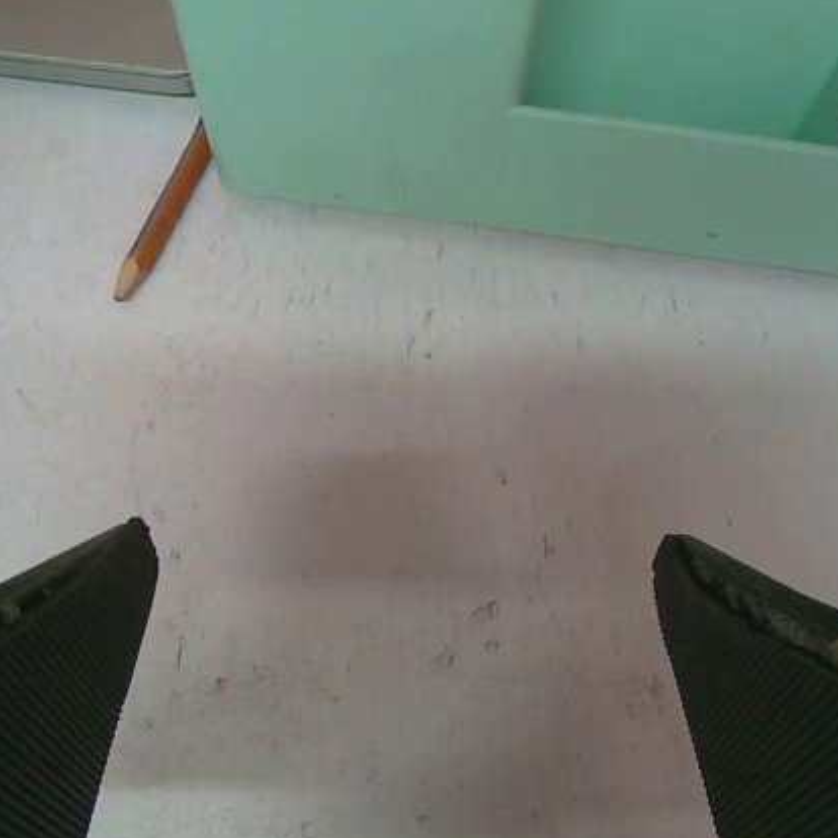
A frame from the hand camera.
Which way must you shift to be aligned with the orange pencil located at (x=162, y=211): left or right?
left
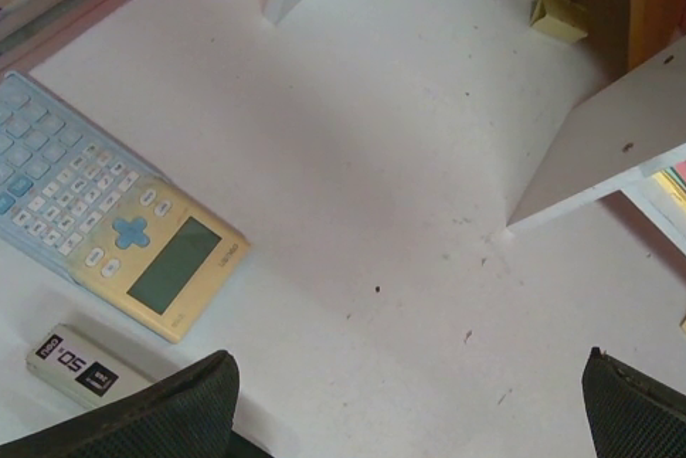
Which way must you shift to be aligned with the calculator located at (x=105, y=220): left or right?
left
